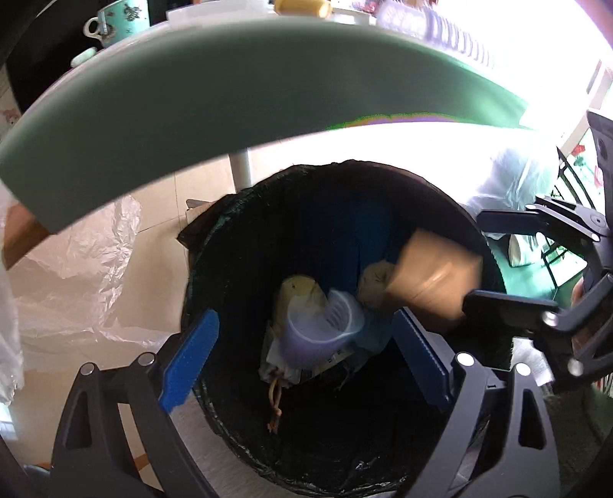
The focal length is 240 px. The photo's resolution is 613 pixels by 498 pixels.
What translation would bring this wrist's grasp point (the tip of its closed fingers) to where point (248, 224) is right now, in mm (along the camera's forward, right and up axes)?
(25, -38, 52)

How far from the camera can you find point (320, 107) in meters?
0.058

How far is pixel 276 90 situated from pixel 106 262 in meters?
0.445

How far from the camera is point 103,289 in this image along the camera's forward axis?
11.82 inches

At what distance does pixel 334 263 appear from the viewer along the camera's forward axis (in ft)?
0.777

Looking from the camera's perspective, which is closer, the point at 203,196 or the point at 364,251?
the point at 364,251

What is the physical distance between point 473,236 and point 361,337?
15.3 centimetres

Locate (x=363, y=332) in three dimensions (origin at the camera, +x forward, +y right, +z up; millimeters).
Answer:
(237, 64, -89)

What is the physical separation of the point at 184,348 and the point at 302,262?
0.160 meters

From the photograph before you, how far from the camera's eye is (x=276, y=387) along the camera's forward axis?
0.170 m

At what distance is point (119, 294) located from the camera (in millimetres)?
341

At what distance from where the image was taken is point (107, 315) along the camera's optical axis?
29.9 cm

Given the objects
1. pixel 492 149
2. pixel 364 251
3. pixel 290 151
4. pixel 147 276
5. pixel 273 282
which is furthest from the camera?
pixel 290 151

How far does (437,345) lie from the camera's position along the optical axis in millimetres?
77

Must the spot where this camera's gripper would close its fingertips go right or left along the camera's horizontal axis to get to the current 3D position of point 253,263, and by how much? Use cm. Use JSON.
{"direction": "left", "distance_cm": 3.8}

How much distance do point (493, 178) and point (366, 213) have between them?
1.106 ft

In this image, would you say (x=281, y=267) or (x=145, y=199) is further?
(x=145, y=199)

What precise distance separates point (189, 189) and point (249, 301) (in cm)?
97.7

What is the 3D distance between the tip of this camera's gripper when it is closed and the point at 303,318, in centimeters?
8.7

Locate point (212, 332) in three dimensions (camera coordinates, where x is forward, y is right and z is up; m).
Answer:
(0.104, -0.045, -0.040)

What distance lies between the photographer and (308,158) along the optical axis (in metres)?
1.087

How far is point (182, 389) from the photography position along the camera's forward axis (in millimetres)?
66

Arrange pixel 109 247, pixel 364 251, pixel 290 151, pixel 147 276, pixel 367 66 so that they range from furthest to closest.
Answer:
pixel 290 151 > pixel 147 276 > pixel 109 247 > pixel 364 251 > pixel 367 66

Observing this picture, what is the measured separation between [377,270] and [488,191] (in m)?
0.329

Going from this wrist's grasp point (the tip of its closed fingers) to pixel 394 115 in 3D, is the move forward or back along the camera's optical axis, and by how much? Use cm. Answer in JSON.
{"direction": "back", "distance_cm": 5.9}

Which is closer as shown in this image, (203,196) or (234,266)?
(234,266)

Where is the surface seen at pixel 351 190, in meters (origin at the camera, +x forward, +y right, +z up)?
(0.188, 0.039, 0.049)
